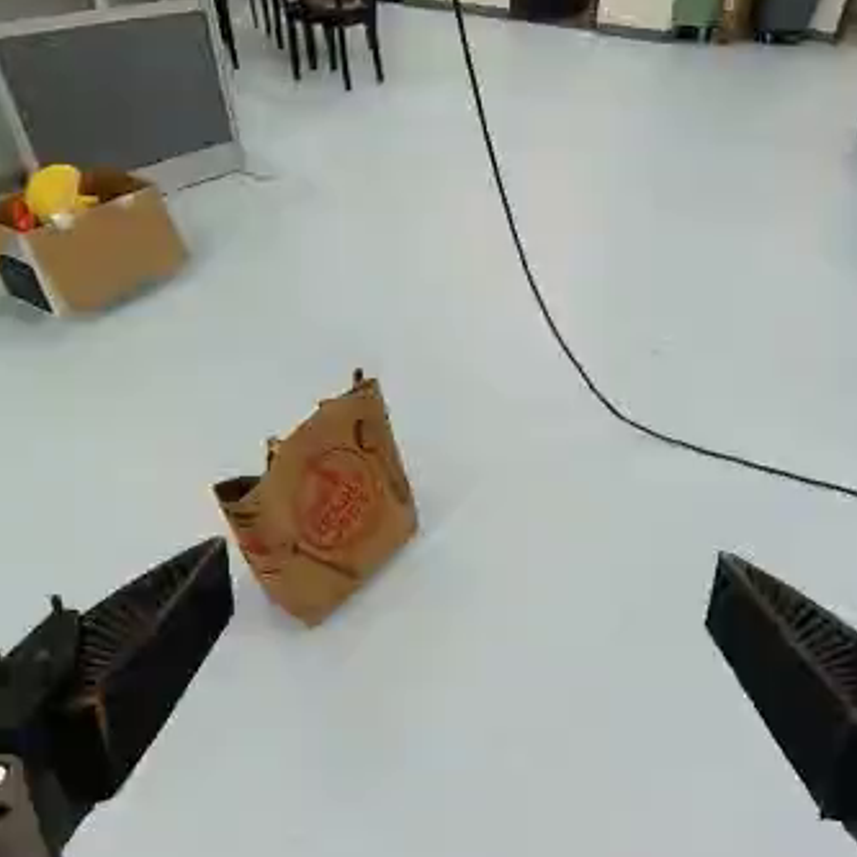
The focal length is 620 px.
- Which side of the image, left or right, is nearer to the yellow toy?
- Left
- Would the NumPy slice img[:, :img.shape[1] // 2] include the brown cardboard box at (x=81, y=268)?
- Yes
